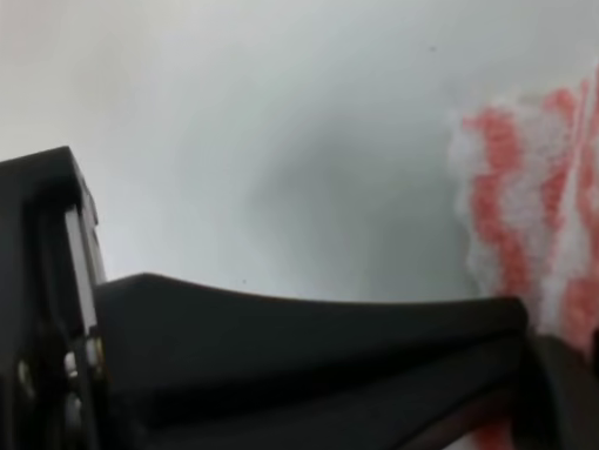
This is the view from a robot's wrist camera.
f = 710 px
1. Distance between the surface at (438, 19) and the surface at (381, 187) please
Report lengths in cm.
4 centimetres.
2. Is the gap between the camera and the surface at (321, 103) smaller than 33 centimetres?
Yep.
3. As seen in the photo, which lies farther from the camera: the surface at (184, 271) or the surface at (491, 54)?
The surface at (184, 271).
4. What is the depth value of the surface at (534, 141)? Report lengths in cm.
14 centimetres.
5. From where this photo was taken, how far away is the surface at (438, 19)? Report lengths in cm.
15 centimetres.
